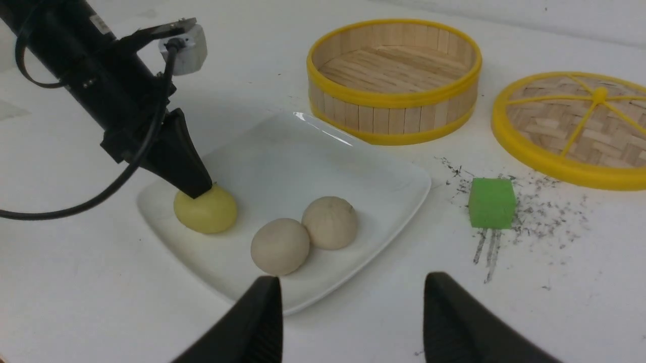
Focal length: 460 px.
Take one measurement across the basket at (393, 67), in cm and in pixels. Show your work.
Real size ≈ 20.3 cm
Edge pixels: (309, 82), (477, 82)
Apparent size = 477 − 309 = 168 px
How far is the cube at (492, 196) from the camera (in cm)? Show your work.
Real size ≈ 4.7 cm
Edge pixels: (491, 228), (493, 178)
Apparent size = √((493 − 491)² + (228 − 178)²) = 50 px
Distance = focal length × real size / apparent size = 460 × 4.7 / 50 = 43.2 cm
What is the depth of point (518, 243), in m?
0.422
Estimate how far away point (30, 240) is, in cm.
46.4
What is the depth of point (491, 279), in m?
0.394
